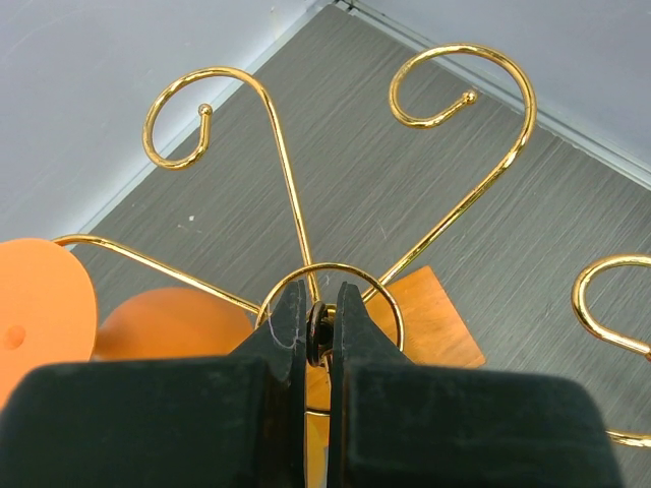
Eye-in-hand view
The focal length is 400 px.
- Estimate how far from the lens the spot at x=310, y=239 is.
- Its depth is about 50.8 centimetres.
- Tell me the distance between the spot at x=310, y=239 and the spot at x=483, y=198.
- Roughly 22.0 centimetres in a straight line.
- What depth would a depth sensor at the camera report for the spot at x=416, y=191?
- I'd estimate 50.5 centimetres.
- Checking: how far is the spot at x=632, y=99 from the spot at x=435, y=259?
- Around 29.8 centimetres, point to point.
- camera to the spot at x=265, y=73 distance pls
- That's 60.3 centimetres.
- What distance is the spot at x=435, y=259 from the camera at?
- Somewhere near 47.5 centimetres.
- Please tell me the depth of the spot at x=484, y=140 as seen from the camera.
- I'd estimate 51.1 centimetres.
- From the camera, how far is the spot at x=632, y=99?
- I'd say 46.3 centimetres.
